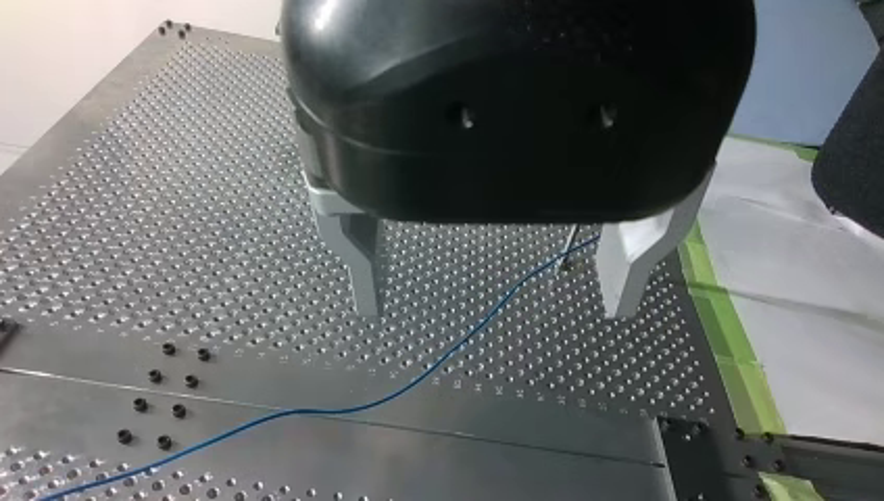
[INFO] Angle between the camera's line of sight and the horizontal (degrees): 39°
